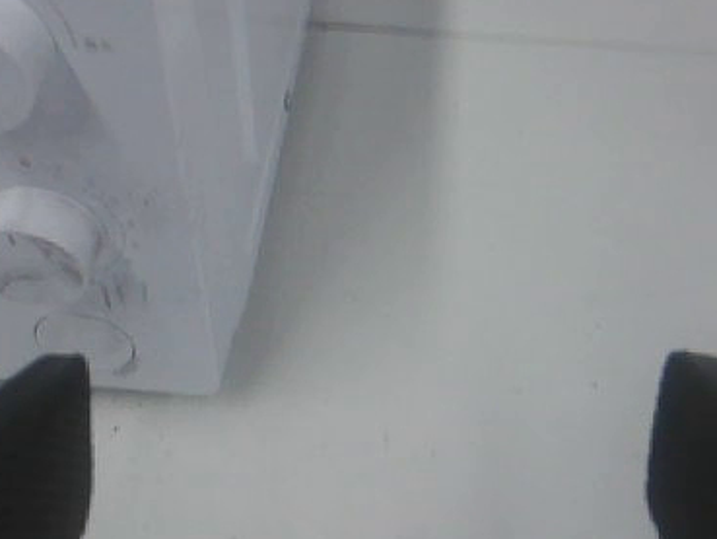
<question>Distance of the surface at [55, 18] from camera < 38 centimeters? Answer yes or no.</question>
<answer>Yes</answer>
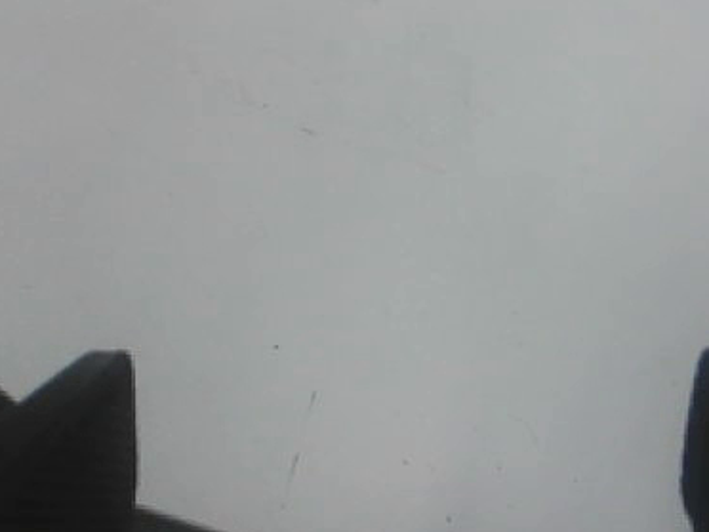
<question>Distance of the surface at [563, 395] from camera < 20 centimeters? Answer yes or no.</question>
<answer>No</answer>
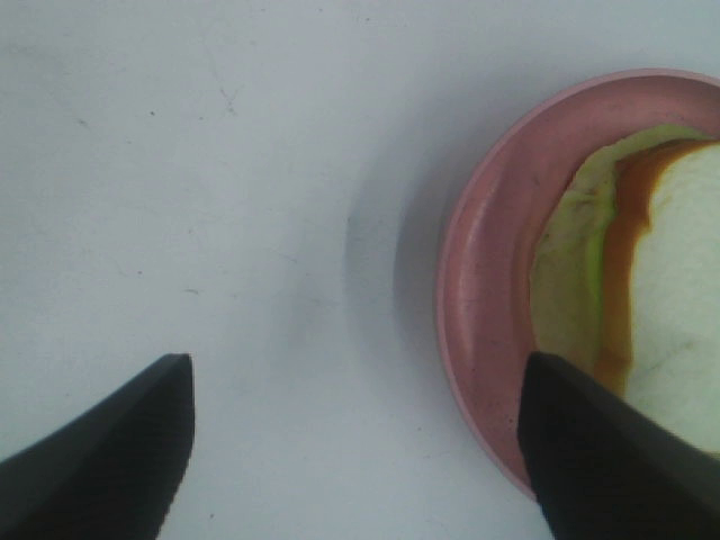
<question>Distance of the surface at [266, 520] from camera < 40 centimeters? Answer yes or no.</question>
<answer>Yes</answer>
